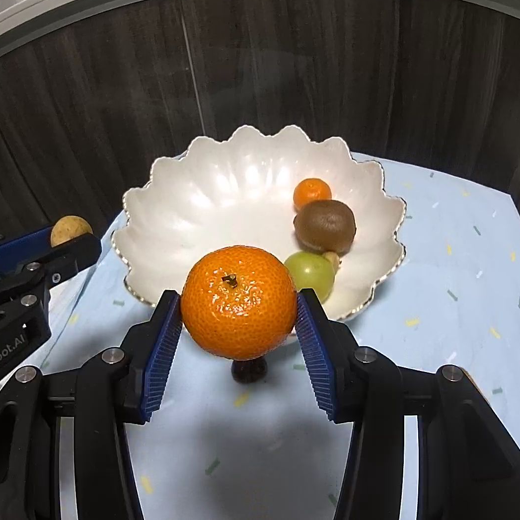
If the photo is rotated 180 degrees, on which side of the orange at x=239, y=294 does the kiwi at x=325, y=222 appear, left or right?
Options: left | right
=> left
In a horizontally flipped copy of this photo, is the orange at x=239, y=294 to the left or right of the kiwi?
Options: right | left
=> right
Suppose a depth-based mist overlay is applied to the picture. Which of the orange at x=239, y=294 or the kiwi would be hidden more by the mist?
Options: the orange | the kiwi
=> the kiwi
If the two objects were actually the same size, which would look smaller in the image, the orange at x=239, y=294 or the kiwi?
Options: the kiwi | the orange
=> the kiwi
